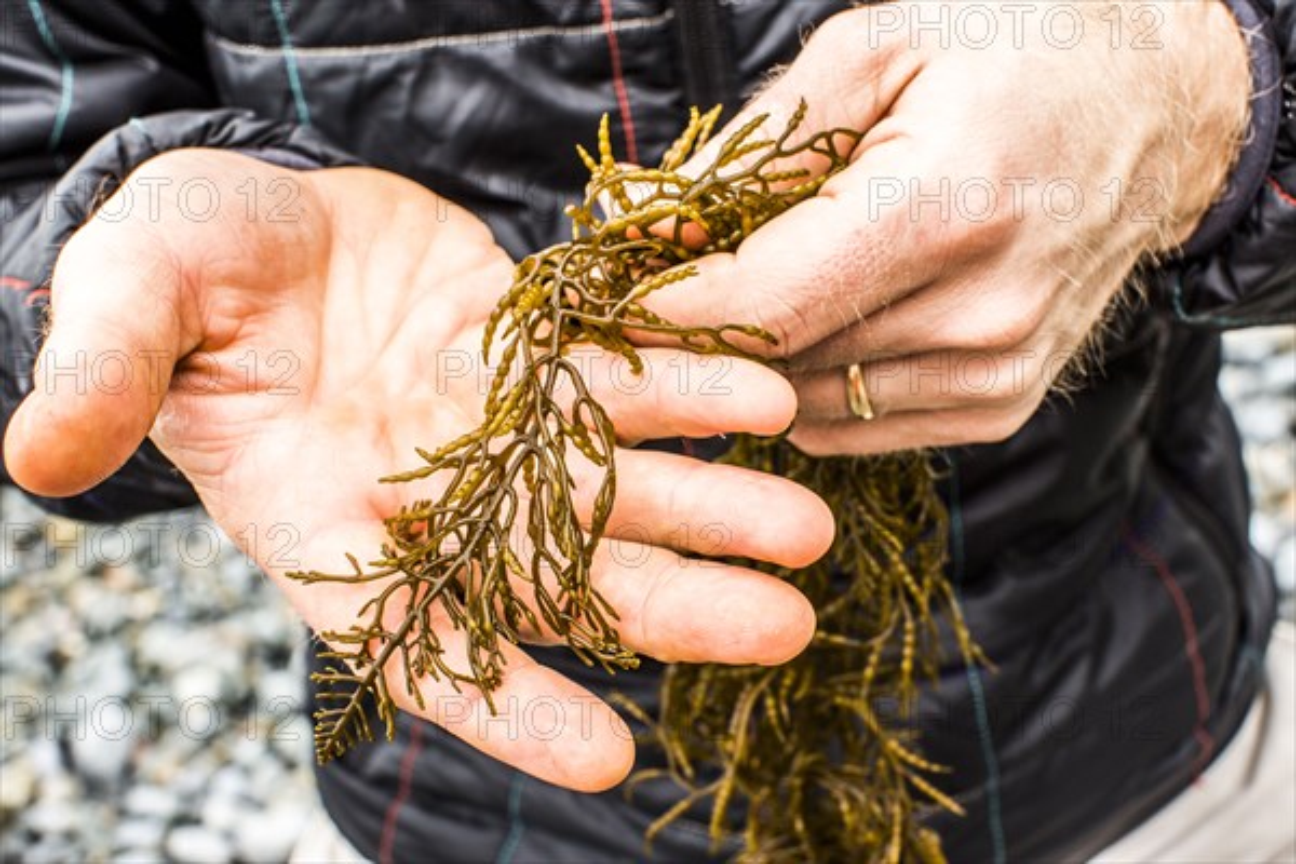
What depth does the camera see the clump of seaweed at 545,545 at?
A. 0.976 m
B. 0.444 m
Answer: B
